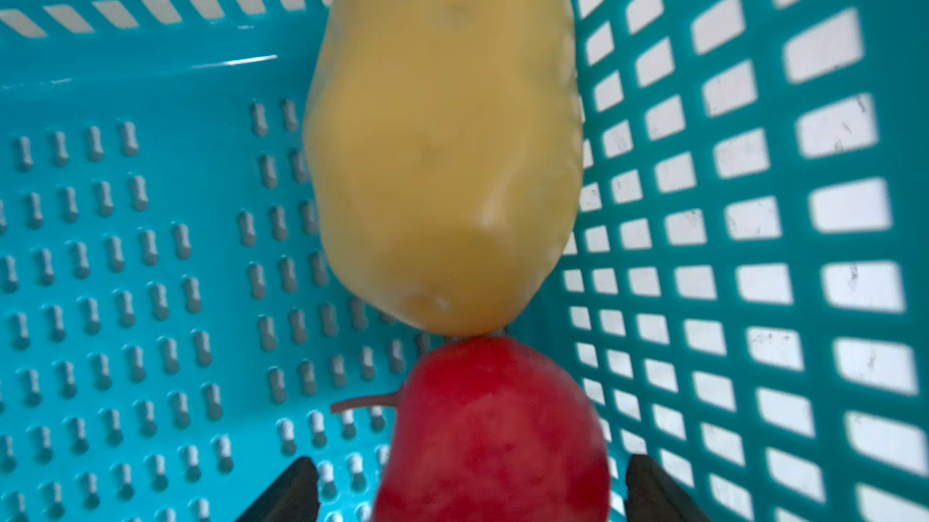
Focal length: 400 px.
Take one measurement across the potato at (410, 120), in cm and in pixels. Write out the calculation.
Physical size ~ 6.2 cm
Opposite edges: (304, 120), (583, 120)
Size in pixels = 583 - 304 = 279 px
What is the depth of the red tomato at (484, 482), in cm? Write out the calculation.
Physical size ~ 5.1 cm
Opposite edges: (373, 509), (607, 453)
Size in pixels = sqrt((607 - 373)**2 + (509 - 453)**2) = 241 px
Distance = focal length * physical size / size in pixels = 400 * 5.1 / 241 = 8.5 cm
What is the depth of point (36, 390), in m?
0.112
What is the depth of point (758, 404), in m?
0.075
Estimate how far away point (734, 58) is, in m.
0.068
